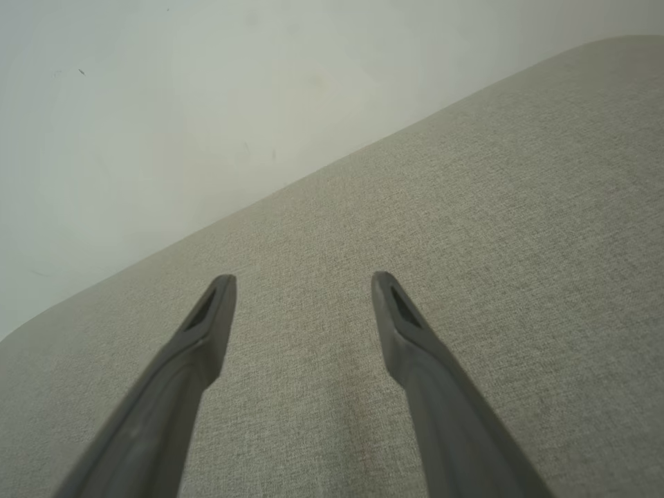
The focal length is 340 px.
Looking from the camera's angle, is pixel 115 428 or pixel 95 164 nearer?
pixel 115 428

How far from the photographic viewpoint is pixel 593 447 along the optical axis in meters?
0.118

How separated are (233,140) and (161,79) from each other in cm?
13.0

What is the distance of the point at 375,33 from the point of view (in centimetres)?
48.7

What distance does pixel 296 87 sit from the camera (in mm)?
519

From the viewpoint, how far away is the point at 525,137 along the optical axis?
0.885 feet

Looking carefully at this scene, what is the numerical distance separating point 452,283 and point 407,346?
0.410ft

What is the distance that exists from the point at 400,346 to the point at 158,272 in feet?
1.167

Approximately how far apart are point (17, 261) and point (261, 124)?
0.577 metres

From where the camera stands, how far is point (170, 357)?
0.074m

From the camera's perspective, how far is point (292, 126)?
1.800 ft

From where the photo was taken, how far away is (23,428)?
0.816 ft

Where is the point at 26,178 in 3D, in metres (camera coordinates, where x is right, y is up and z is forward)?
(-0.530, 0.123, 0.564)

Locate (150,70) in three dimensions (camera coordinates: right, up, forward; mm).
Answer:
(-264, 260, 497)

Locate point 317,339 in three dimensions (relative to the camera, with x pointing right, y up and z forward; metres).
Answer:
(-0.009, -0.056, 0.204)

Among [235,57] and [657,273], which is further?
[235,57]

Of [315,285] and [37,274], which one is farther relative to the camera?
[37,274]

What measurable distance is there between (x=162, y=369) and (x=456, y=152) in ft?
0.930

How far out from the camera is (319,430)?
16.3 cm

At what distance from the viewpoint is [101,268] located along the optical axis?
2.187 ft

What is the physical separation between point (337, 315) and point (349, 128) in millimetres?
414

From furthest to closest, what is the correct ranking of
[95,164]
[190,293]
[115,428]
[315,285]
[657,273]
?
[95,164], [190,293], [315,285], [657,273], [115,428]

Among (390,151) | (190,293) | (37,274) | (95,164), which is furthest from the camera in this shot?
(37,274)
